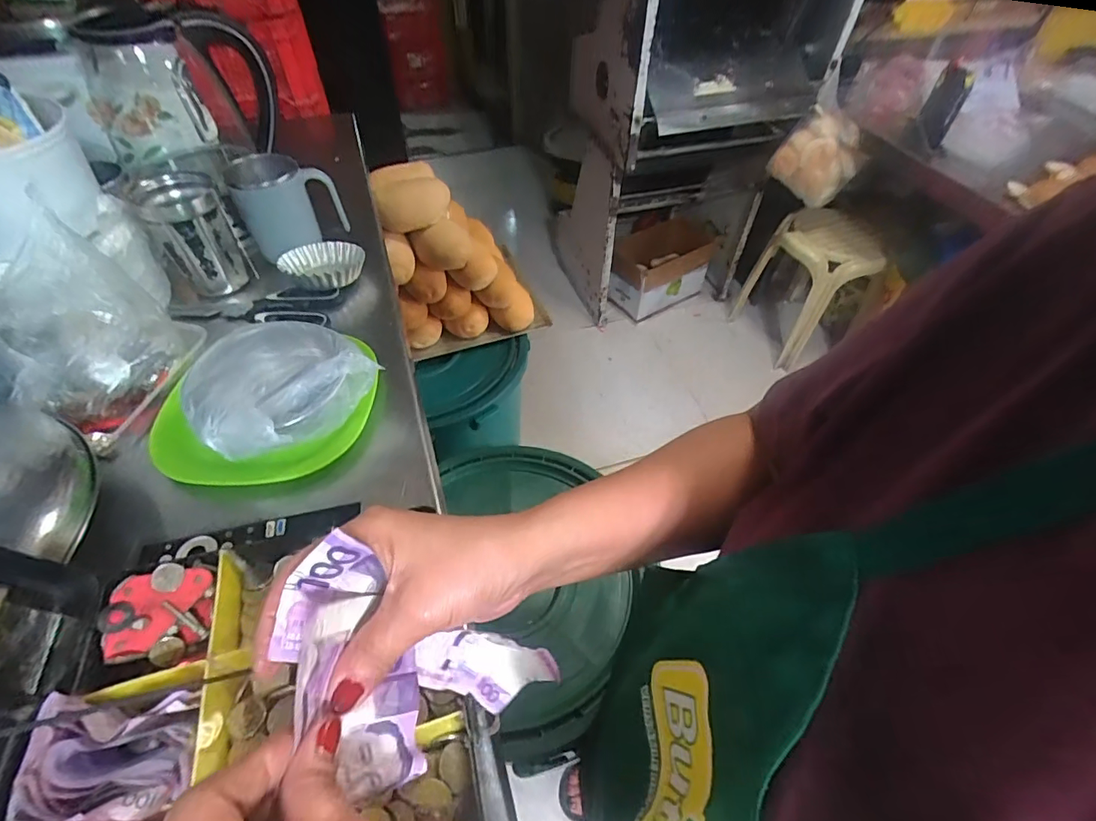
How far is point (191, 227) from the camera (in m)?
0.550
